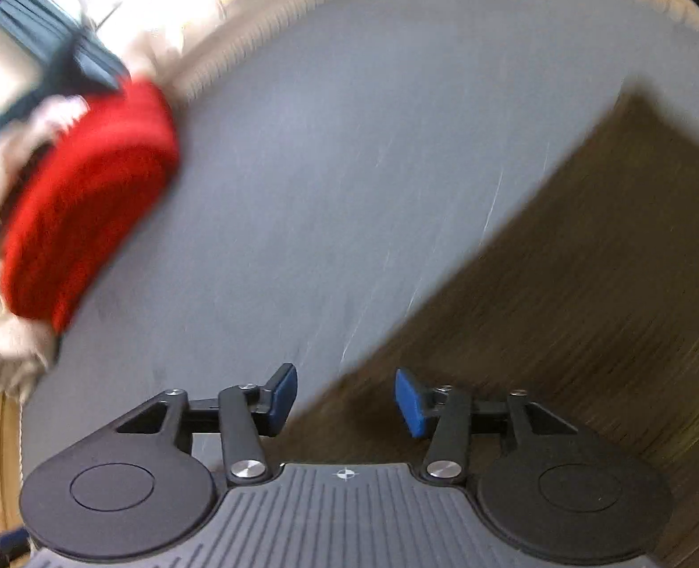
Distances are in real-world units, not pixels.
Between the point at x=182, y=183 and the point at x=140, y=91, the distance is 34.2 centimetres.
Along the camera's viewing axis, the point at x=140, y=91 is 55.2 centimetres out.
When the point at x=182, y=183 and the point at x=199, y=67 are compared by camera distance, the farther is the point at x=199, y=67.
